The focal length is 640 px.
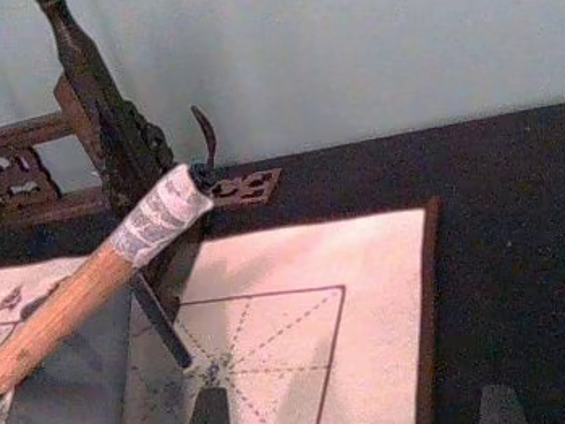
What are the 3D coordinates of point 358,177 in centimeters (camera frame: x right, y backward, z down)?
(4.6, -38.2, -2.1)

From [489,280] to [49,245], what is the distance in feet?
0.959

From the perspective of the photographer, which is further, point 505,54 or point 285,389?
point 505,54

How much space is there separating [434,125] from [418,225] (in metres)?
0.110

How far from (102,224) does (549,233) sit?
281mm

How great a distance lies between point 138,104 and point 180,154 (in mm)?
46

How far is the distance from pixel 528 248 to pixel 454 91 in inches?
5.53

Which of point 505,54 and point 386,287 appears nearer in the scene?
point 386,287

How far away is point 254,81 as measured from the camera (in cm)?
41.7

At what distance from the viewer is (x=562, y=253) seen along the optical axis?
0.274 meters

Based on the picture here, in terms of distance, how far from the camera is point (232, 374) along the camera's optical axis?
28.5cm

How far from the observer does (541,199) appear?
1.012 feet

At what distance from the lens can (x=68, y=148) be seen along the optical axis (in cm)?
47.0

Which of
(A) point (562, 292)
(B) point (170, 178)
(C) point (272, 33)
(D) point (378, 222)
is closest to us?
(B) point (170, 178)

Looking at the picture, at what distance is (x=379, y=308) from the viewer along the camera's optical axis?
0.939 feet

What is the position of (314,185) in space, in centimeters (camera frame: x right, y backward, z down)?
(2.1, -39.3, -1.6)

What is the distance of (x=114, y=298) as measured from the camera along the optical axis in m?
0.253

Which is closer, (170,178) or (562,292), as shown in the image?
(170,178)

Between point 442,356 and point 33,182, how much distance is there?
0.234 m

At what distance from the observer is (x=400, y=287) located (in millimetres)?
292

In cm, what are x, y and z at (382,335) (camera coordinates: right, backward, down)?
(4.3, -27.2, 5.3)

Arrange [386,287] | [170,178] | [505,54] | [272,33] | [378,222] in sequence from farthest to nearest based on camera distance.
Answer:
[272,33] → [505,54] → [378,222] → [386,287] → [170,178]

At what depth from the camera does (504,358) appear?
0.242m
